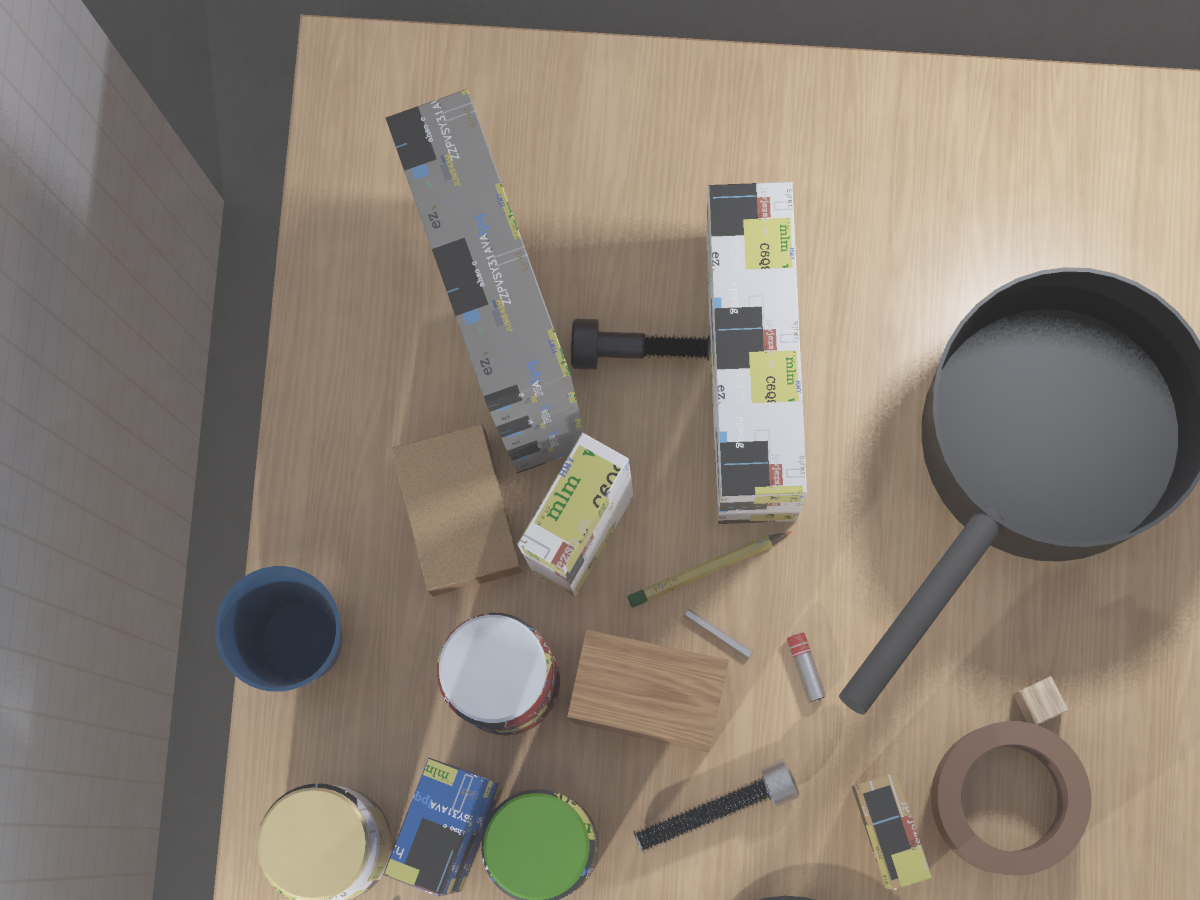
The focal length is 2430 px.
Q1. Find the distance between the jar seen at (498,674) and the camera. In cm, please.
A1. 166

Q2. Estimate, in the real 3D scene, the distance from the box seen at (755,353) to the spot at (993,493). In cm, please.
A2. 24

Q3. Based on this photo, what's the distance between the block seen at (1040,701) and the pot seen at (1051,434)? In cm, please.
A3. 20

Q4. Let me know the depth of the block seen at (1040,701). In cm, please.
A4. 175

